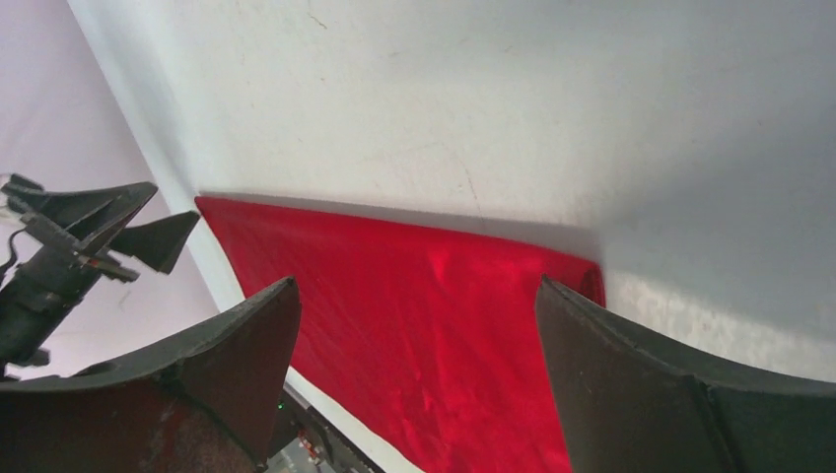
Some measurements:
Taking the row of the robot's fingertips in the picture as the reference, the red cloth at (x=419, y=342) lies below it.
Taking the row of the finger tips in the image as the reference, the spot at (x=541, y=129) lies above it.
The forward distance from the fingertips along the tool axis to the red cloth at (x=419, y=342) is 1.3 inches.
